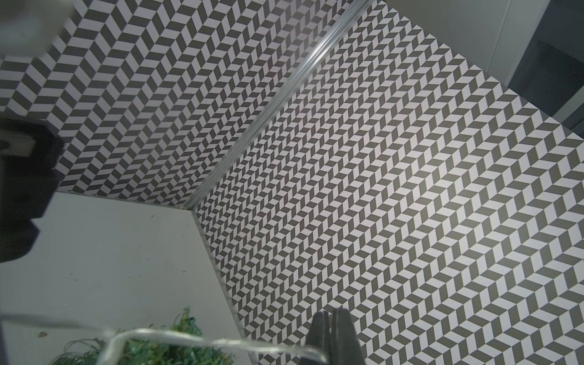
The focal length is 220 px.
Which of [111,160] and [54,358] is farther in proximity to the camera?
[111,160]

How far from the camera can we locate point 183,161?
77.6cm

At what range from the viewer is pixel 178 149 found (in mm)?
739

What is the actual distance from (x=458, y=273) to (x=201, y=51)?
0.795 m

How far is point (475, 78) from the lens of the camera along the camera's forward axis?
54.2cm

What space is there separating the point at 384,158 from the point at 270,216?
38.6 cm

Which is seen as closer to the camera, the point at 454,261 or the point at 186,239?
the point at 454,261

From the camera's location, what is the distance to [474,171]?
50.6 centimetres

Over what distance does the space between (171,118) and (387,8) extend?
2.345 ft

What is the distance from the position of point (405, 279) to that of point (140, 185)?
0.820m

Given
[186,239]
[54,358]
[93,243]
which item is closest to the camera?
[54,358]

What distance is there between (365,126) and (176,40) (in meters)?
0.518

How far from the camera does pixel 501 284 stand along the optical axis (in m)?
0.444

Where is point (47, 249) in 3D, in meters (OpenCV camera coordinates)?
(-0.525, 0.136, 0.512)

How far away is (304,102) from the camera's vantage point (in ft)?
2.499

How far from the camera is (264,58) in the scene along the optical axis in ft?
2.293

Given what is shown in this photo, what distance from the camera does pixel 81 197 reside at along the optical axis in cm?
64.5

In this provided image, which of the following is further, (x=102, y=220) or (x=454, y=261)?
(x=102, y=220)

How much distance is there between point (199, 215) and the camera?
891 mm

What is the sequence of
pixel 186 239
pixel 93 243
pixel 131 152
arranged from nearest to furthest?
pixel 93 243 → pixel 131 152 → pixel 186 239

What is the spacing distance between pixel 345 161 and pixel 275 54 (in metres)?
0.375

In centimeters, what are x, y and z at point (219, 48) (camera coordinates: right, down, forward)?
(-18.7, -32.7, 61.2)

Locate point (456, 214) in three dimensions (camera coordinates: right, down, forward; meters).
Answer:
(0.390, 0.071, 0.506)
